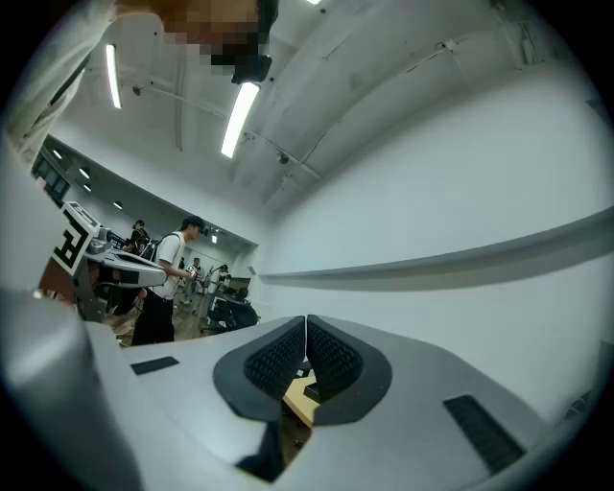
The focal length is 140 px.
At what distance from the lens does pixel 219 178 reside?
281.2 cm

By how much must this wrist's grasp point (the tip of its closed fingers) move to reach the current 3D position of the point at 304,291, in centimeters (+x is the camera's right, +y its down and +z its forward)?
(-3.1, 54.8, 155.9)

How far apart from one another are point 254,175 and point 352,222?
2376mm

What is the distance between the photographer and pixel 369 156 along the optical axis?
1.419 metres

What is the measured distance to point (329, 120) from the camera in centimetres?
155.7

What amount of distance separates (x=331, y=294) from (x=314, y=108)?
2.181 m

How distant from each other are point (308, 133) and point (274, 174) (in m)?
1.059

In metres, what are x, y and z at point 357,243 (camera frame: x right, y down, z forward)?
(0.393, 0.021, 1.118)

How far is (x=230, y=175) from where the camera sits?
2.959m

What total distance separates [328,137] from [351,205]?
1.070 meters

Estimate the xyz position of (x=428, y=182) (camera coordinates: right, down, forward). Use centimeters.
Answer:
(80.3, -38.5, 76.4)

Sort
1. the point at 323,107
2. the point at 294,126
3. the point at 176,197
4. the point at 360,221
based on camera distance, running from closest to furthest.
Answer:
the point at 360,221, the point at 323,107, the point at 294,126, the point at 176,197

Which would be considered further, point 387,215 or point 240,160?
point 240,160

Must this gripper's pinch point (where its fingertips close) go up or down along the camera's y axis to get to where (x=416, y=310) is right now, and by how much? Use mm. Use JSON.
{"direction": "down", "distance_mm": 362}

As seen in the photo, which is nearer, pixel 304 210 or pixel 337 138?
pixel 337 138

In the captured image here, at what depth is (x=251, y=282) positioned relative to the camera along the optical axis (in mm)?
2973

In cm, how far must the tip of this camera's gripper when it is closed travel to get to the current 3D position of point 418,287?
95.8

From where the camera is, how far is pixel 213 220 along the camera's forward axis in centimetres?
261.3

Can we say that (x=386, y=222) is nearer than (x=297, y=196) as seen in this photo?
Yes

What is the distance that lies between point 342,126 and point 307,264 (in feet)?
5.659

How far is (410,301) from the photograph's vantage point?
0.745 meters

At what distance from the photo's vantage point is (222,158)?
2.579 m

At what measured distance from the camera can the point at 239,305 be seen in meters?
0.796

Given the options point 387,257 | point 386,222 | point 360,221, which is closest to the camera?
point 387,257

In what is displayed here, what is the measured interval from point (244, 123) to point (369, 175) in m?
1.583

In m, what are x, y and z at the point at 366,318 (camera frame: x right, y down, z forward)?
(0.423, 0.572, 0.940)

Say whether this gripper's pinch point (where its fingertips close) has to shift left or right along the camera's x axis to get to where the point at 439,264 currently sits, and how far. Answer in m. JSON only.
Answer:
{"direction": "right", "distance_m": 0.784}
